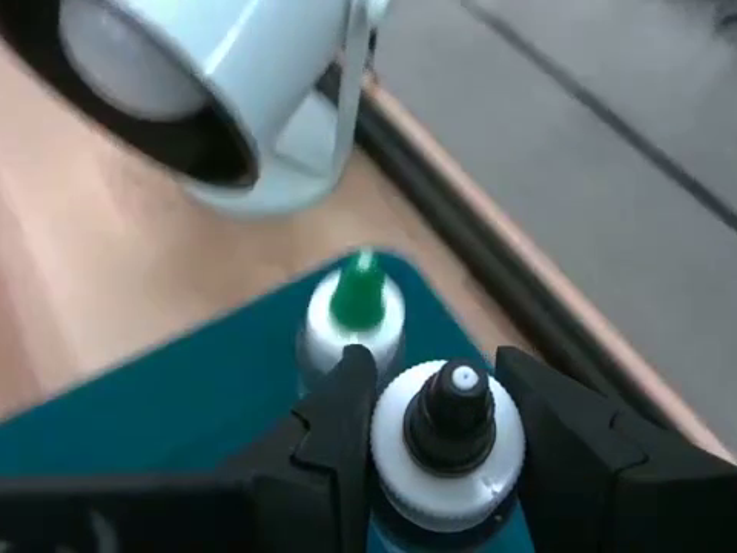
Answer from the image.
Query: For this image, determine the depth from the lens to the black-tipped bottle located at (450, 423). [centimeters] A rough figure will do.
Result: 7cm
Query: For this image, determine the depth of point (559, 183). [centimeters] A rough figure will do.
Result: 153cm
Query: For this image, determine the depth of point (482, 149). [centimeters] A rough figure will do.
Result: 159cm
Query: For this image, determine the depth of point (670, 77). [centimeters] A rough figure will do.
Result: 199cm
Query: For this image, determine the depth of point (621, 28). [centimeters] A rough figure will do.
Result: 217cm
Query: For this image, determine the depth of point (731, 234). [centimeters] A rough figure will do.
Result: 147cm
